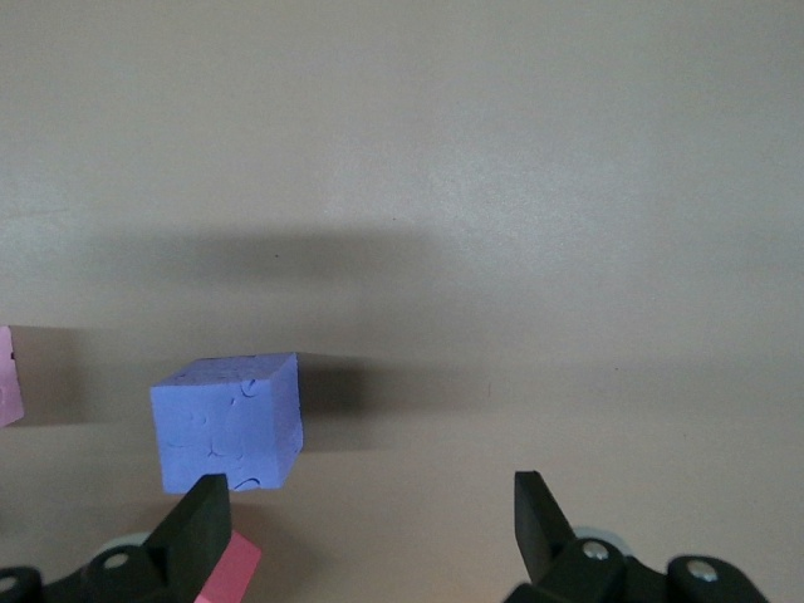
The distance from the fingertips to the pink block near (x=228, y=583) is 7 in.
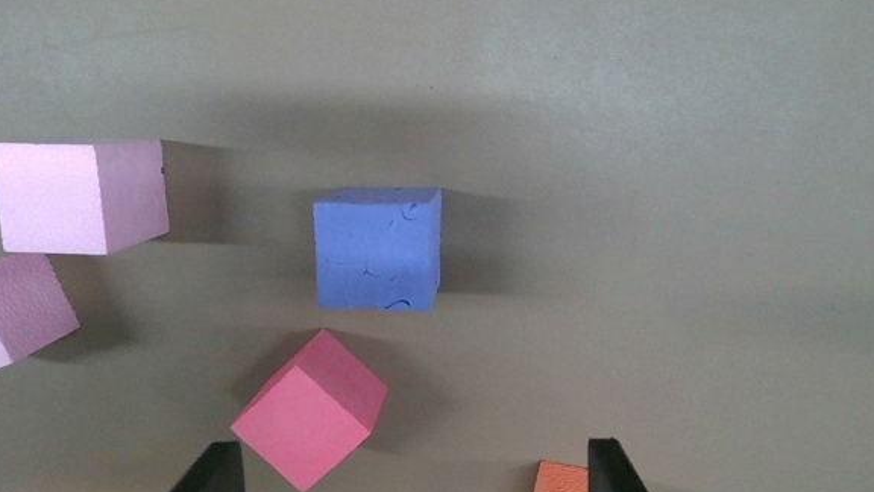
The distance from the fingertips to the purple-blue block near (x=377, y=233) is 6 in.
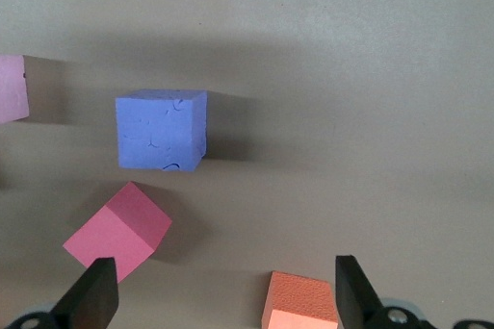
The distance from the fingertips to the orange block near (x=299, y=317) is 8 in.
